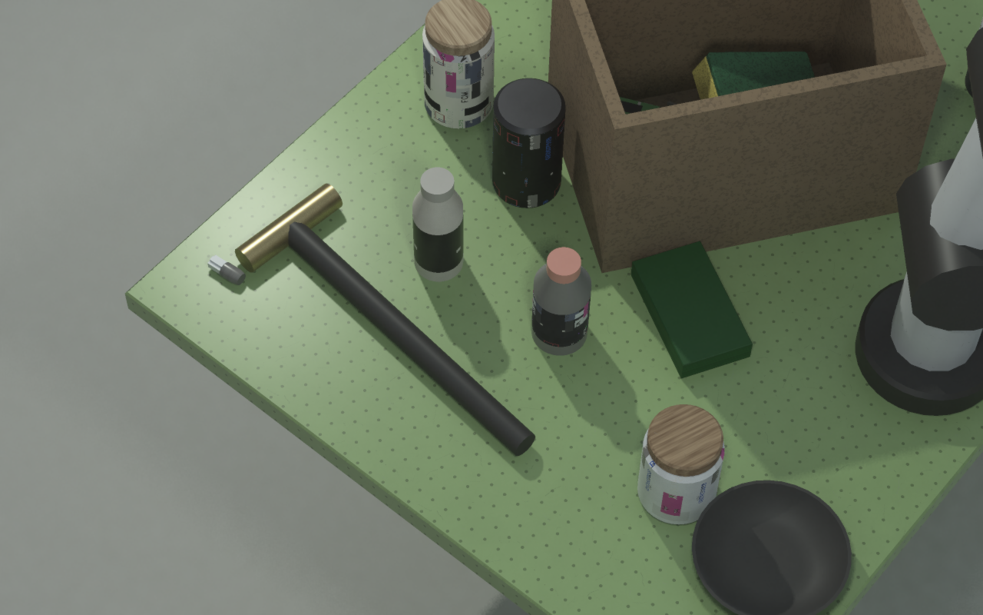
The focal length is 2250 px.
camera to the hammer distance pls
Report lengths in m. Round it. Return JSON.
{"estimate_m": 2.0}
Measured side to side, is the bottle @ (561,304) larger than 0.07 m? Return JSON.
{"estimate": false}
